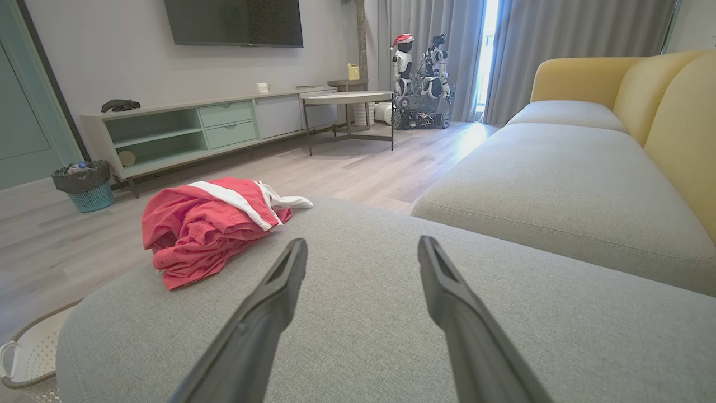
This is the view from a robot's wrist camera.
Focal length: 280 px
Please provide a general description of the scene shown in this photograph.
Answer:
The photograph shows a living room with a grey and yellow sofa, a long low cabinet beneath a wall-mounted screen, and a small table on a pale wood-look floor. A crumpled piece of red and white fabric rests on a grey upholstered surface in front of the gripper. Robotic machines stand near grey curtains at the far end of the room.
Point 85,87 and point 449,120: which is further from the camera?
Answer:
point 449,120
Can you tell how far the garment at 210,224 is from the camera, in m? Roughly is fine. Digits only.
Answer:
0.4
is point 108,146 closer than 0.7 metres to the camera
Return a boolean.
Answer:
false
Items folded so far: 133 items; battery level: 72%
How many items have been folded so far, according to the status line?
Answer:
133 items
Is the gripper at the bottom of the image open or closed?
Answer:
It is open.
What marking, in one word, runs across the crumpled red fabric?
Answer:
Stripe
Give the depth of point 93,21 relative to the camera. Report lengths in m. Roughly is fine. Digits only.
Answer:
1.6
